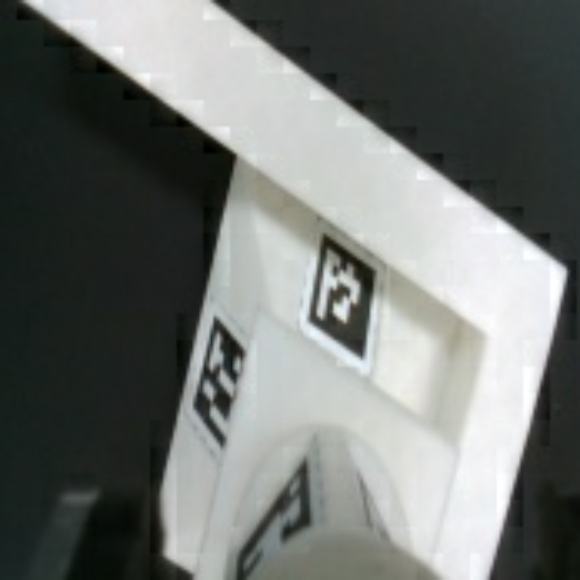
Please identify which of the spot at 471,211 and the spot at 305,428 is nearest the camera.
The spot at 305,428.
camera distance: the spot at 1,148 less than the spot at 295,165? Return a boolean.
False
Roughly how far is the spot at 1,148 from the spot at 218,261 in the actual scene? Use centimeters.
Approx. 7.7 cm.
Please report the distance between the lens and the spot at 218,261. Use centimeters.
Approx. 18.1 cm.
